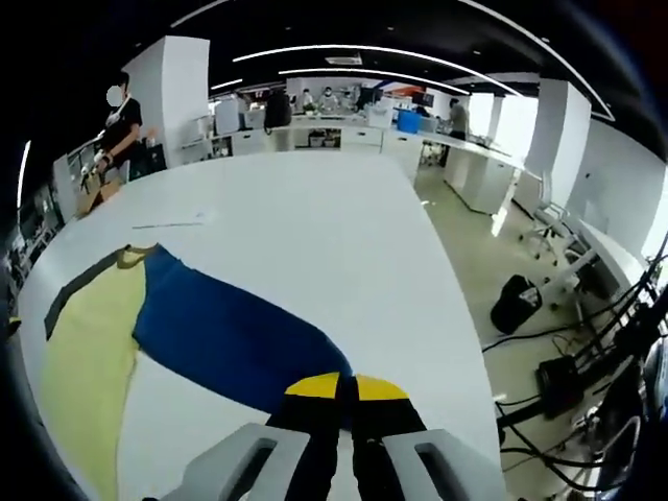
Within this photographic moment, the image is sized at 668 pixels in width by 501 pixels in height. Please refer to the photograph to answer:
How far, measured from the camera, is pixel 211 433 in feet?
0.421

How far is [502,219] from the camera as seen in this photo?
2311 mm

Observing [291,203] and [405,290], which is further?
[291,203]

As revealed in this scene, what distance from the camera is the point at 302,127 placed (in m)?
1.823

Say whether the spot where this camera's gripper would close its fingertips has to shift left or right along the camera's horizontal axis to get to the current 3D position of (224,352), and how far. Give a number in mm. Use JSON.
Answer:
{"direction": "left", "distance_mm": 126}

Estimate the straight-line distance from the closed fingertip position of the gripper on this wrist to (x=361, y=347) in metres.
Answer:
0.085

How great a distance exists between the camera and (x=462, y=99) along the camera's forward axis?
332.6cm

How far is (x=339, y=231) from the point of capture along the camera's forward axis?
36.4 centimetres

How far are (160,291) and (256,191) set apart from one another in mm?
348

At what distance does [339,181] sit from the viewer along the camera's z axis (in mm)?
548

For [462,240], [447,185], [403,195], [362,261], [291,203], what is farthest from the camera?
[447,185]

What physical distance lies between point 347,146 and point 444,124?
2.809 meters

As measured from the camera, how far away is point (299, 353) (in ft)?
0.596

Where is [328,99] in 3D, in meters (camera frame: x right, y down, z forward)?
(-0.347, -4.156, 4.154)

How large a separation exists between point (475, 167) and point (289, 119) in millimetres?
2169

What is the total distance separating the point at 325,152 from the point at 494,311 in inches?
52.72

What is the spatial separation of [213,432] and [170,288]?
20.5 cm

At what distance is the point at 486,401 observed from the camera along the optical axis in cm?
15.8

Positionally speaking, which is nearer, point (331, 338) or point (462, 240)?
point (331, 338)

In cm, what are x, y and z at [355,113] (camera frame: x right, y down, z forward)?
(31.3, -387.3, 439.7)

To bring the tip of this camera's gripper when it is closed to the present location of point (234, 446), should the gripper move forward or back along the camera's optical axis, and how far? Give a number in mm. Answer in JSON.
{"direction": "back", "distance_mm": 83}

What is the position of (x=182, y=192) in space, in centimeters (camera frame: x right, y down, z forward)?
(-50.4, -24.8, 52.7)

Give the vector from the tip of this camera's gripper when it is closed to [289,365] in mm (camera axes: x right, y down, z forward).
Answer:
(-57, 26, 46)

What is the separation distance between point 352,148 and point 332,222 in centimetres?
185.3

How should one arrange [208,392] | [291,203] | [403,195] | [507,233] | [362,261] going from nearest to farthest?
[208,392], [362,261], [291,203], [403,195], [507,233]

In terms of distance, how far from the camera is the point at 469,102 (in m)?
3.361

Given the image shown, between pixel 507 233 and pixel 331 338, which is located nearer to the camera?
pixel 331 338
